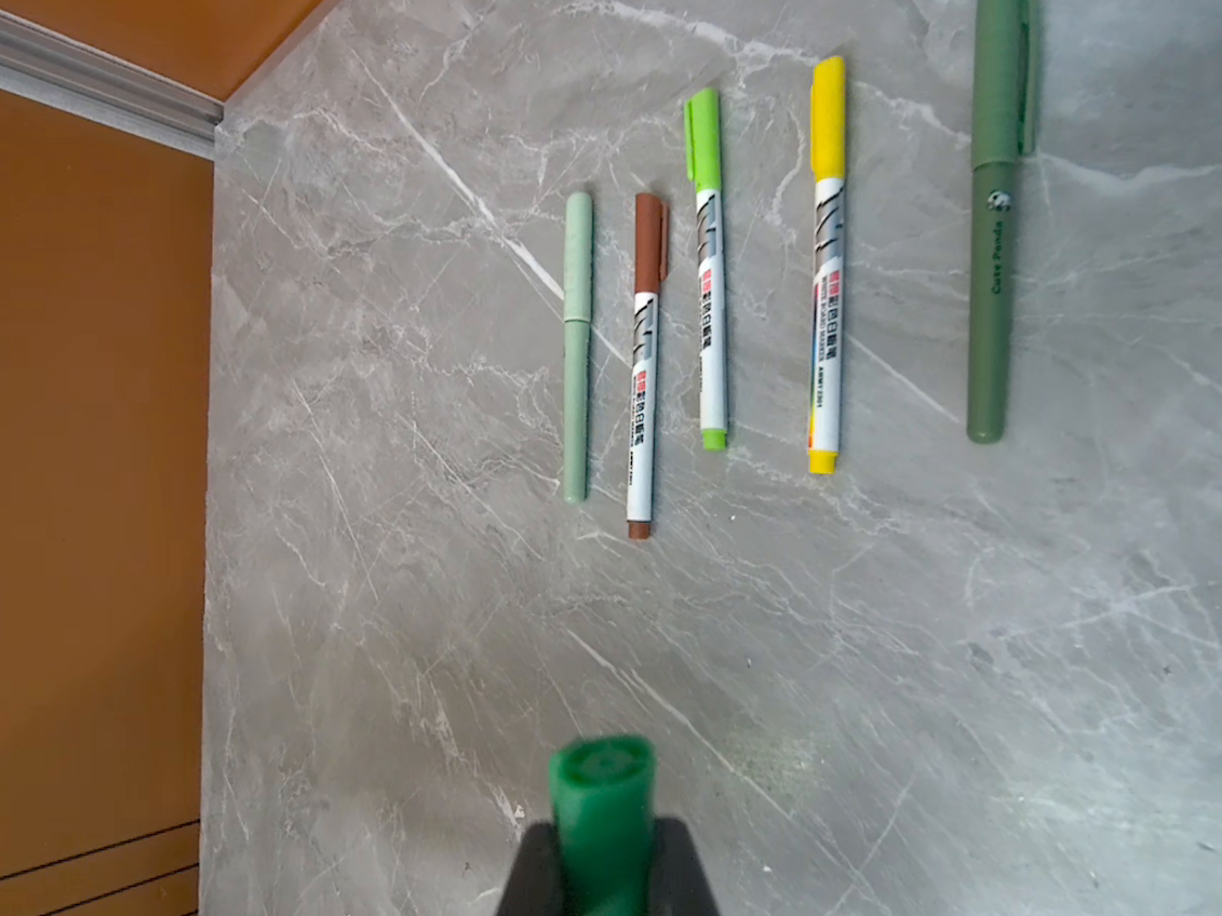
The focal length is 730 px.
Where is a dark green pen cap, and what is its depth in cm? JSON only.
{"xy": [1004, 34], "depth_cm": 22.8}
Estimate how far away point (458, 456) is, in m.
0.411
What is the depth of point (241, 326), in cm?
61.6
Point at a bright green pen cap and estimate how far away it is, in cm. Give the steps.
Position in the image: (701, 109)
Edge pixels: (701, 91), (703, 189)
Apparent span = sqrt((703 - 701)^2 + (189 - 91)^2) = 98 px
Physical span: about 4.0 cm
Depth = focal length * physical span / apparent span = 730 * 4.0 / 98 = 29.8 cm
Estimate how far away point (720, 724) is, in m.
0.290
